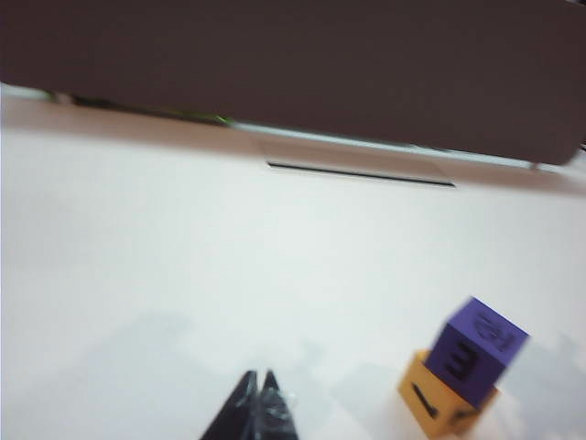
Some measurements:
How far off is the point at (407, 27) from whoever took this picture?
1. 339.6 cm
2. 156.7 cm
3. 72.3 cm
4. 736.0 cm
3
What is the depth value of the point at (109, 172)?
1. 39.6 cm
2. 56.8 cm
2
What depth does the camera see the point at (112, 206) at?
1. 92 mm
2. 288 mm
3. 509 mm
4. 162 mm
3
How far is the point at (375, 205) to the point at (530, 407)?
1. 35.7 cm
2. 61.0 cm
1
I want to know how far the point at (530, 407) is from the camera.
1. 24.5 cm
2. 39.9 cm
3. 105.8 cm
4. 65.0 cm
2
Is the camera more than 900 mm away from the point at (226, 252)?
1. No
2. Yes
1
